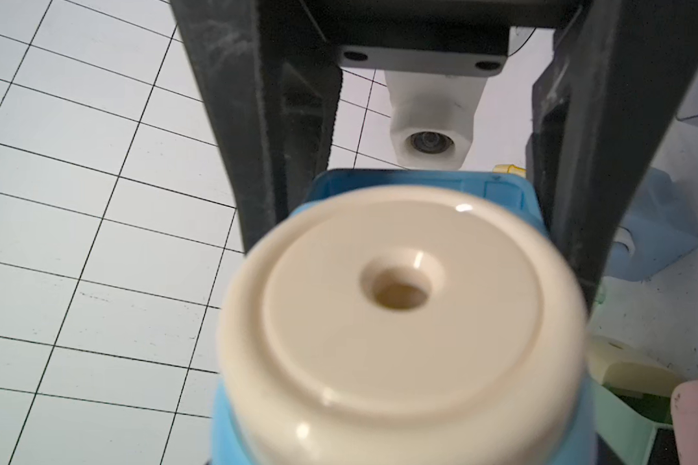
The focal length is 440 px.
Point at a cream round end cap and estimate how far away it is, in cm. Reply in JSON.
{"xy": [375, 290], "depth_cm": 6.6}
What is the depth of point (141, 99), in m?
0.620
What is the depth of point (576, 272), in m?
0.083
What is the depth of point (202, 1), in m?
0.071
